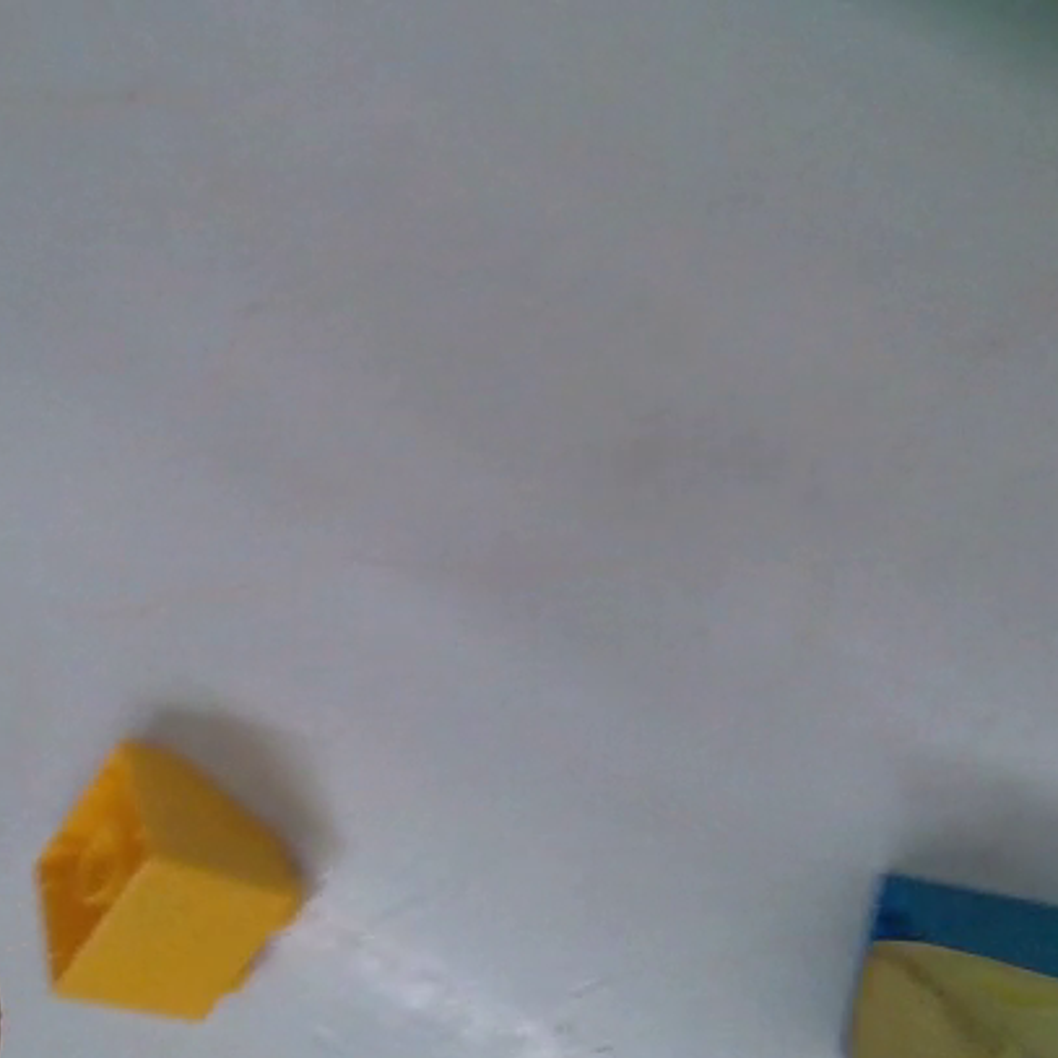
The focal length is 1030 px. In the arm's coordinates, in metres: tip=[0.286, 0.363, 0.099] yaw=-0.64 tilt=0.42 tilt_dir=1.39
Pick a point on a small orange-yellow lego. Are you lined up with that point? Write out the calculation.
Small orange-yellow lego: at (165, 882)
Where the gripper would land: (517, 780)
Gap right in the image ≈ -0.052 m
Gap up in the image ≈ -0.012 m
Image right, in the arm's axes = (cos(yaw), sin(yaw)) = (cos(-0.64), sin(-0.64)) = (0.802, -0.597)
Image up, in the arm's axes = (-sin(yaw), cos(yaw)) = (0.597, 0.802)
Move = gap right × image right + gap up × image up = -0.052 × (0.802, -0.597) + (-0.012) × (0.597, 0.802) = (-0.049, 0.021) m
New position = tip + move = (0.286, 0.363) + (-0.049, 0.021) = (0.237, 0.384) m
Distance to move = √((-0.049)² + 0.021²) = 0.053 m
Lined up (within 0.02 m)? 0.053 ≥ 0.02, so no
